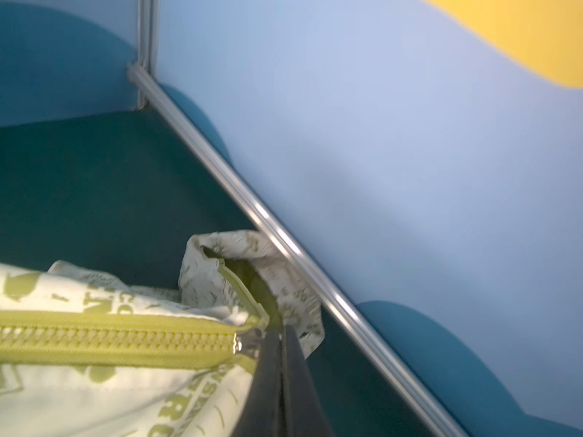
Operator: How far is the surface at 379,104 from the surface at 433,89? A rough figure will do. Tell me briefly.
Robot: Around 67 millimeters, point to point.
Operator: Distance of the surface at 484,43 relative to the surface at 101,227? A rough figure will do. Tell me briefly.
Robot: Just about 631 millimeters.
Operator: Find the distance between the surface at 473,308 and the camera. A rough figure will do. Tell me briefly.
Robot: 389 millimeters from the camera.
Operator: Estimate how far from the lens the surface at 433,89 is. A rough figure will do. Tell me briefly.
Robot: The depth is 306 millimeters.
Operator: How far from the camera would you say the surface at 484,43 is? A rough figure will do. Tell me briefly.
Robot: 264 millimeters or so.
